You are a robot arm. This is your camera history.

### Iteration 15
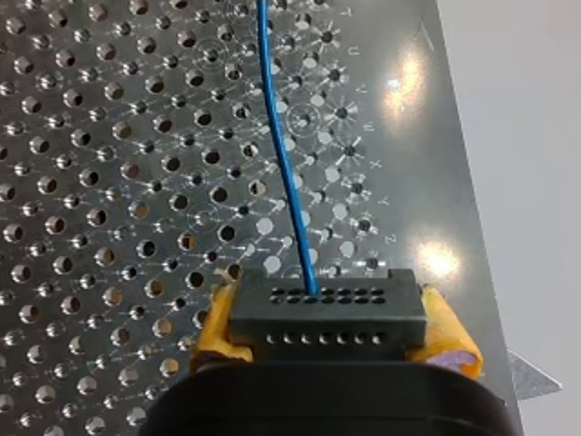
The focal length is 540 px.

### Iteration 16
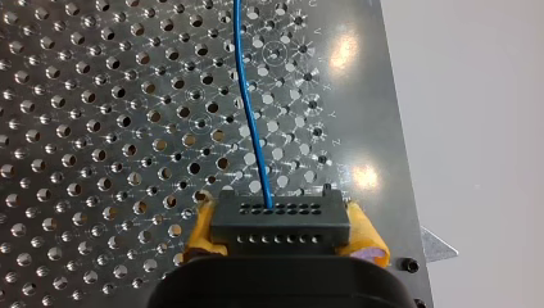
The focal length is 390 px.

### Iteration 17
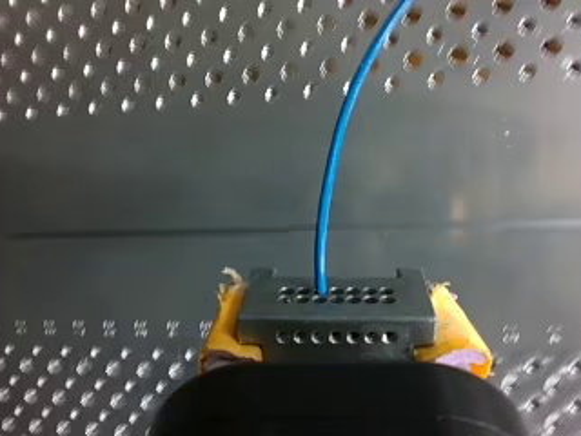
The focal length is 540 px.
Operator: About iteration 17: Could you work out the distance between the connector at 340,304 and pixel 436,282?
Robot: ~6.1 in
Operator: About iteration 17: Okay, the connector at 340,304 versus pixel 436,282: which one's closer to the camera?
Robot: The connector at 340,304, I think.
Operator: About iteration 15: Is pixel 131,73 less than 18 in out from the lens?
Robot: yes
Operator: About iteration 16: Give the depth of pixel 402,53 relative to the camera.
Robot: Somewhere near 11.5 in.
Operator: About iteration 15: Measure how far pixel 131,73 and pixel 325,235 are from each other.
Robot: Estimated: 5.0 in.
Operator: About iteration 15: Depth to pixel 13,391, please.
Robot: Looks like 10.6 in.
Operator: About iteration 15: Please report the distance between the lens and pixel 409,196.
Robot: Maybe 11.2 in.
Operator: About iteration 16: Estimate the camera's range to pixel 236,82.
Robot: Somewhere near 10.6 in.
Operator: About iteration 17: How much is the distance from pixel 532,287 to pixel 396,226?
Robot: Around 2.8 in.
